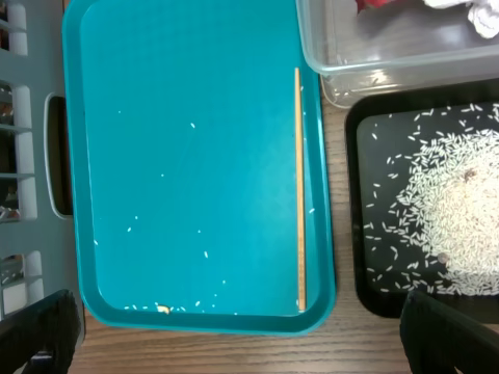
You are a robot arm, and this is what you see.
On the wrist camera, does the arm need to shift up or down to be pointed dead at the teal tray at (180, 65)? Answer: up
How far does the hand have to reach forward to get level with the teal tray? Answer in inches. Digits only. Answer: 12.9
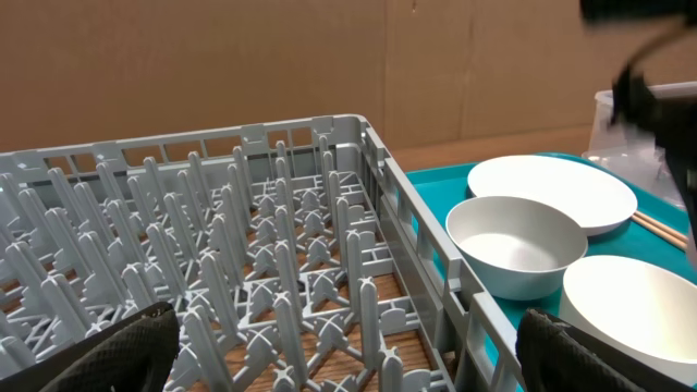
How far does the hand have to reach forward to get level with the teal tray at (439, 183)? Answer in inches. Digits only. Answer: 15.5
